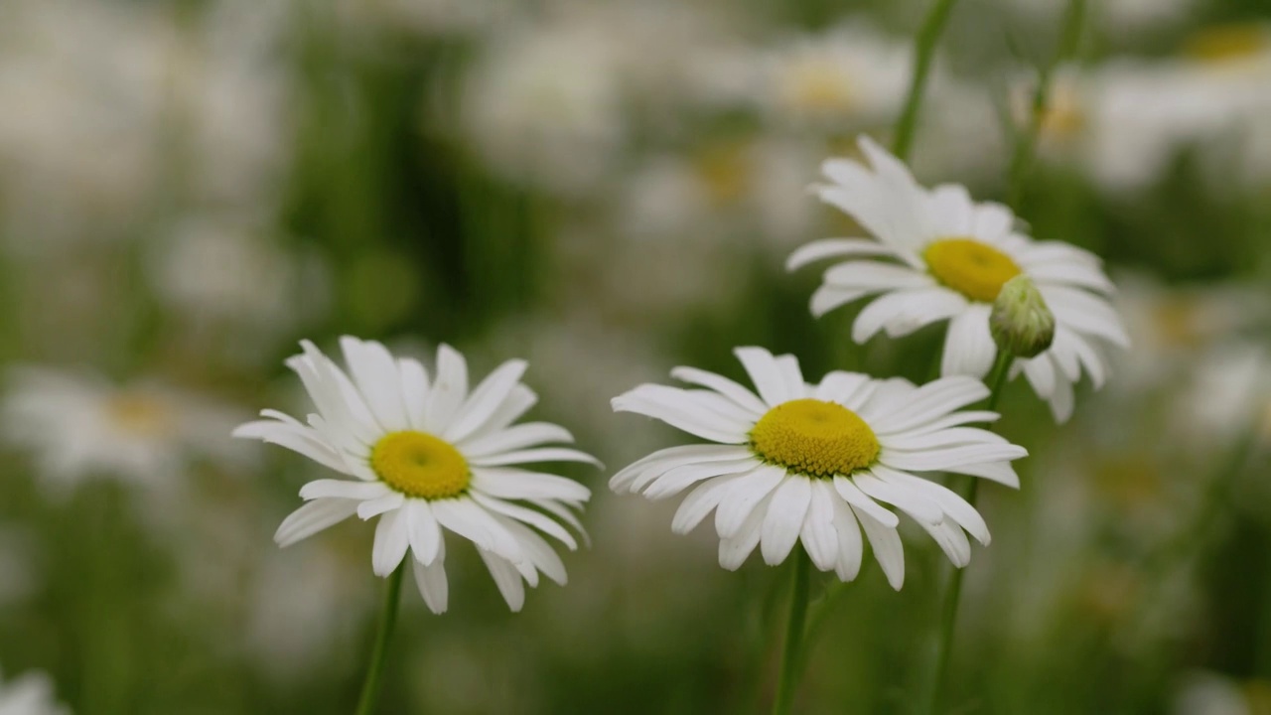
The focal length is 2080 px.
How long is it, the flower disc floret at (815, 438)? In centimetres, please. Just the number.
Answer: 1.6
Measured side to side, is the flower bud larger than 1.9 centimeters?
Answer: no
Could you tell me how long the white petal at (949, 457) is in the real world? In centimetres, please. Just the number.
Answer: 1.8
